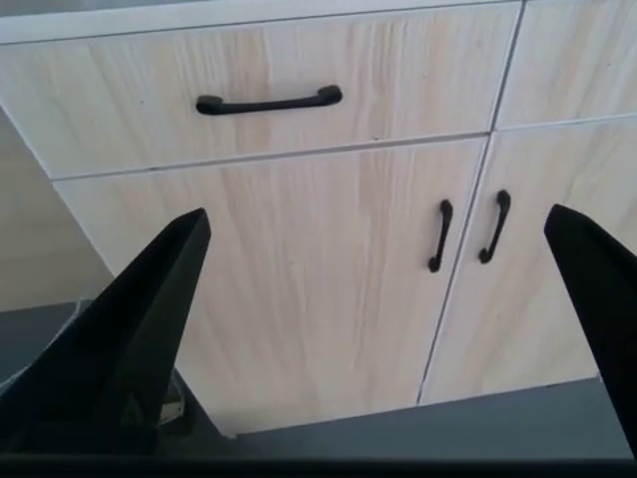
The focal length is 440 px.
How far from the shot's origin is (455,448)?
100.9 cm

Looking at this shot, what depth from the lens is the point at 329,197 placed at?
0.49 m

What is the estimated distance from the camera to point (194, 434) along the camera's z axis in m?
1.11

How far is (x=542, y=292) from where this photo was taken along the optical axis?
74.4 cm

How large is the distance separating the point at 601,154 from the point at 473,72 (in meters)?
0.24

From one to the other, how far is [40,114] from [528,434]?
1113mm

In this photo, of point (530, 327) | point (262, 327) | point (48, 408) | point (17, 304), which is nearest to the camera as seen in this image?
point (48, 408)

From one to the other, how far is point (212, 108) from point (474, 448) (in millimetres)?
974

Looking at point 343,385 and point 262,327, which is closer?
point 262,327

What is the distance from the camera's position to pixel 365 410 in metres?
1.08

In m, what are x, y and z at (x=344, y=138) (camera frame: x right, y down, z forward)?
(0.026, -0.100, 0.435)

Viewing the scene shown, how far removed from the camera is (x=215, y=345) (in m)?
0.73

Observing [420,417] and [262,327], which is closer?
[262,327]

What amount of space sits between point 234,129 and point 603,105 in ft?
1.29

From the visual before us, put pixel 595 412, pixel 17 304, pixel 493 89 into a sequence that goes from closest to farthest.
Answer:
pixel 493 89, pixel 595 412, pixel 17 304

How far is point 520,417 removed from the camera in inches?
40.27

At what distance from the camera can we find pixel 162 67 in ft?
1.18

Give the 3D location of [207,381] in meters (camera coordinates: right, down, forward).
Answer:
(-0.204, 0.264, 0.826)

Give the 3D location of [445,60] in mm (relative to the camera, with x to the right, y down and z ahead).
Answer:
(115, -161, 387)

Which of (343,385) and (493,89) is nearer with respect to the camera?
(493,89)

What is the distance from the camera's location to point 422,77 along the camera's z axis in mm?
396

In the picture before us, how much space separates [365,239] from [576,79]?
0.29 m
